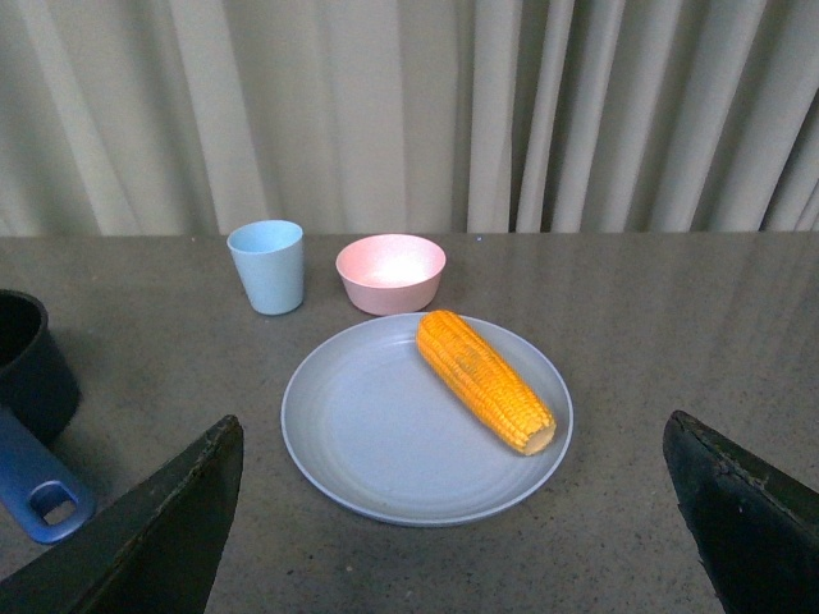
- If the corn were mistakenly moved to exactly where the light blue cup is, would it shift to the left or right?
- Left
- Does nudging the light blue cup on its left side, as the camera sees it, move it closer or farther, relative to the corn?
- Closer
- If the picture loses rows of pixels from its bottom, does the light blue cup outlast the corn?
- Yes
